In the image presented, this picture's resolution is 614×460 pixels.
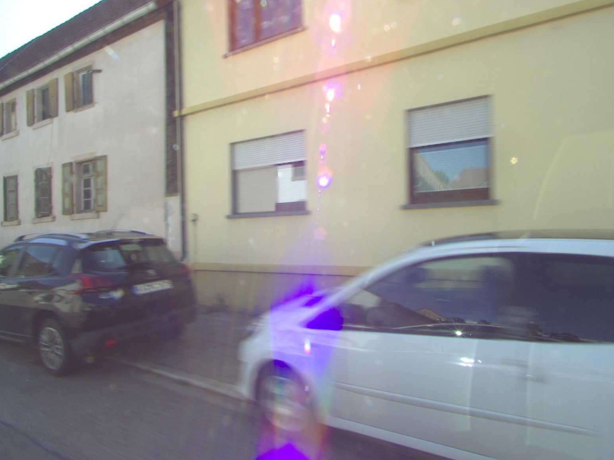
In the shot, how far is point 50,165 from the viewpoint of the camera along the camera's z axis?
11.5 metres

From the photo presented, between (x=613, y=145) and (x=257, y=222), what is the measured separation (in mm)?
5355

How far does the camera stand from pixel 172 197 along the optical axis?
869cm

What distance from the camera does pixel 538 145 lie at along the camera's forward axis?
4869 mm

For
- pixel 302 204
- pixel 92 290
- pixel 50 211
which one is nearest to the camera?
pixel 92 290

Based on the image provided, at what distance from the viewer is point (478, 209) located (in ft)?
17.2

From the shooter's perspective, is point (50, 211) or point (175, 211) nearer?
point (175, 211)

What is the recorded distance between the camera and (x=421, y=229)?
5659mm

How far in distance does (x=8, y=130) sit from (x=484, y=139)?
48.8ft

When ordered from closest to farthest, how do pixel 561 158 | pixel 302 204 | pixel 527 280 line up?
pixel 527 280 < pixel 561 158 < pixel 302 204

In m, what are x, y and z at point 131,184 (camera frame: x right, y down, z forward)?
(-4.26, -1.07, 9.49)

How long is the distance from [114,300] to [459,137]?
4862 millimetres

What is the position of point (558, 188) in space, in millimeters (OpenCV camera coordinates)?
(3113, -490, 4777)

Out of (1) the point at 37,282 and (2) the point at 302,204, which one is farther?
(2) the point at 302,204

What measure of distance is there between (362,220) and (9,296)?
4834 millimetres

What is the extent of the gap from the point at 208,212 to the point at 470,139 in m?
5.09

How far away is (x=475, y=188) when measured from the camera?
5447mm

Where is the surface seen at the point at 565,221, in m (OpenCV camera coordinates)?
(3.17, -0.10, 4.72)

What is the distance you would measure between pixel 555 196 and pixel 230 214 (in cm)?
535

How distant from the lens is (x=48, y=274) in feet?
14.7

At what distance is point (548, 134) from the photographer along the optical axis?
4804 mm

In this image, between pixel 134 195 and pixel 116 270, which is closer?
pixel 116 270

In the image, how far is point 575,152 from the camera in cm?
467
